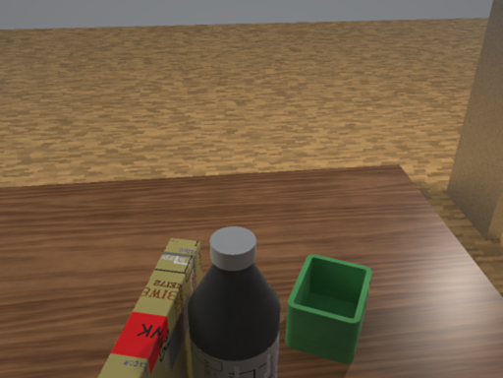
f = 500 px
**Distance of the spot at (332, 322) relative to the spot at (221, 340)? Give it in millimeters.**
157 mm

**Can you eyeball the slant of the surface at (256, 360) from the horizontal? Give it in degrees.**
90°

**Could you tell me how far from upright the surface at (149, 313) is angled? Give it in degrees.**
90°

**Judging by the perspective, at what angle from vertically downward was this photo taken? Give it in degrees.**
58°

